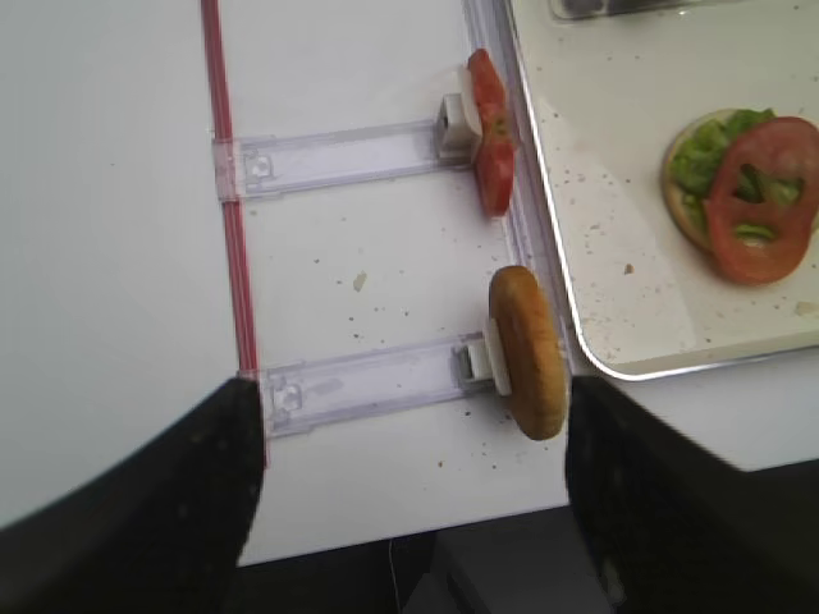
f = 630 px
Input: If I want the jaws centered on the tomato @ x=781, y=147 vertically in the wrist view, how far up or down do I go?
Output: Seen from the wrist camera, the tomato @ x=781, y=147 sits off the gripper axis vertically, at 9 millimetres up.
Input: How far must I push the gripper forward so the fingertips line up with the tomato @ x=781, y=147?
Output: Counting only the direction the gripper points, the tomato @ x=781, y=147 is ahead of the jaw tips by 245 millimetres.
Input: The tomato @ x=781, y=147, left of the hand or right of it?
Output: In this image, the tomato @ x=781, y=147 sits on the gripper's right.
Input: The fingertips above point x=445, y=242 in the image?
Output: No.
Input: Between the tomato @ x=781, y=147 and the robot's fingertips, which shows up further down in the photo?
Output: The robot's fingertips are further down in the photo.
